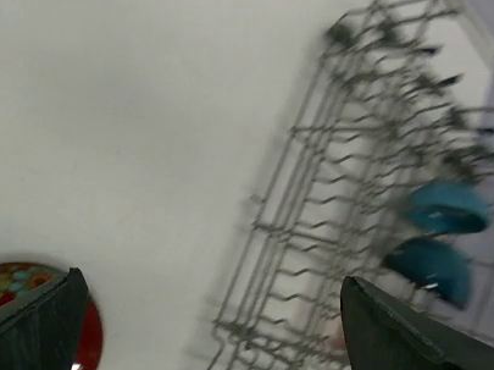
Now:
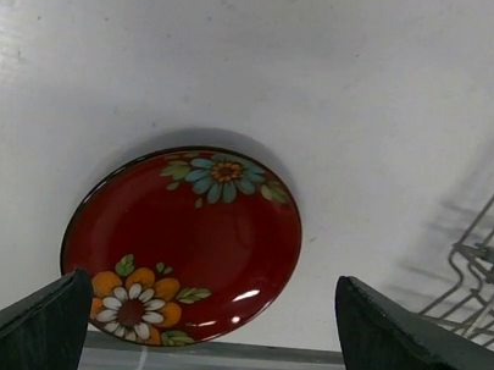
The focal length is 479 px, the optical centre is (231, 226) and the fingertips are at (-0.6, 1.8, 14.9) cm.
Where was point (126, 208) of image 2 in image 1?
out of view
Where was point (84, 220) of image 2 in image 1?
out of view
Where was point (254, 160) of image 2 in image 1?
[62, 272]
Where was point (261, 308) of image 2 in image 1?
out of view
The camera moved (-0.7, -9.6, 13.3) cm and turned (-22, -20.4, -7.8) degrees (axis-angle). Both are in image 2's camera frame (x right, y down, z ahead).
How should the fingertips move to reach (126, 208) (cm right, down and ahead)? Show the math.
Same point in image 1: out of view, so can't triangulate
Estimated depth ≈ 29.1 cm
Right of the camera = (x - centre x) * depth / focal length = (126 - 231) * 29.1 / 479 = -6.4 cm
Down from the camera = (y - centre y) * depth / focal length = (208 - 226) * 29.1 / 479 = -1.1 cm
From the fingertips = (right, down, depth) - fingertips = (-6.4, -1.1, 29.1) - (-0.6, 1.8, 14.9) = (-5.8, -2.9, 14.2) cm
Between the fingers? no
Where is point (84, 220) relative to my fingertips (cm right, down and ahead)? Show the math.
Same point in image 1: out of view, so can't triangulate
Estimated depth ≈ 28.2 cm
Right of the camera = (x - centre x) * depth / focal length = (84 - 231) * 28.2 / 479 = -8.7 cm
Down from the camera = (y - centre y) * depth / focal length = (220 - 226) * 28.2 / 479 = -0.4 cm
From the fingertips = (right, down, depth) - fingertips = (-8.7, -0.4, 28.2) - (-0.6, 1.8, 14.9) = (-8.1, -2.2, 13.3) cm
Between the fingers? no
